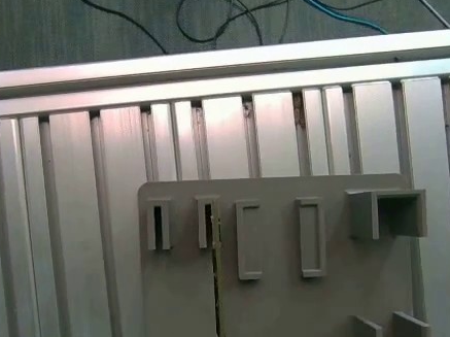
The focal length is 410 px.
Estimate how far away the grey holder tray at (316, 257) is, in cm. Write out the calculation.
Physical size ~ 20.5 cm
Opposite edges: (144, 293), (411, 283)
Size in the image = sqrt((411 - 144)**2 + (293 - 283)**2) = 267 px
Depth = focal length * physical size / size in the image = 410 * 20.5 / 267 = 31.5 cm
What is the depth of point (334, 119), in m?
0.319
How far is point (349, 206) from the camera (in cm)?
30.9
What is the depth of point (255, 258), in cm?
30.2
